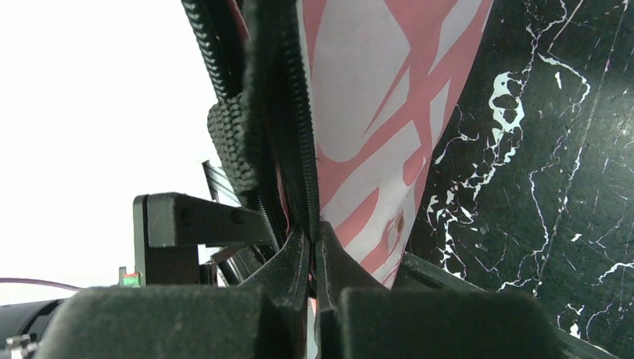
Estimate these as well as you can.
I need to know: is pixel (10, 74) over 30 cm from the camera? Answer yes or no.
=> Yes.
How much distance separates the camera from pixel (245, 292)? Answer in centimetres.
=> The depth is 3.4 cm.
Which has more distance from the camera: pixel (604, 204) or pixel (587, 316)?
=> Farther: pixel (587, 316)
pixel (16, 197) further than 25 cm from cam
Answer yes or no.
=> Yes.
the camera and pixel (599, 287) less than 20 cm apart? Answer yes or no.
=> No.
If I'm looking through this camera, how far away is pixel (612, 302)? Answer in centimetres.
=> Approximately 24.1 cm.
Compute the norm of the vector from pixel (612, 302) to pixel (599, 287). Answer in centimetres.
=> ~1.3 cm
